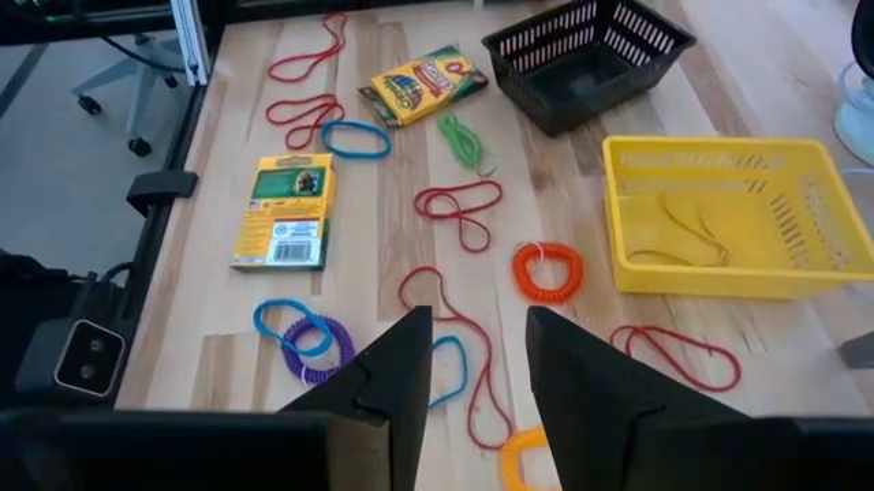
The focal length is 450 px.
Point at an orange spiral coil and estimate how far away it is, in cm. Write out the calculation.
Pixel: (538, 250)
Opposite edges: (514, 273), (582, 273)
Apparent span = 582 - 514 = 68 px
Actual span: about 5.0 cm
Depth = focal length * actual span / apparent span = 450 * 5.0 / 68 = 33.1 cm
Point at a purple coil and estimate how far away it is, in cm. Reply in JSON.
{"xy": [290, 355], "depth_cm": 31.5}
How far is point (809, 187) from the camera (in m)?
0.32
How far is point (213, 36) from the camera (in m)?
0.52
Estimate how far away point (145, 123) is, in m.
1.72
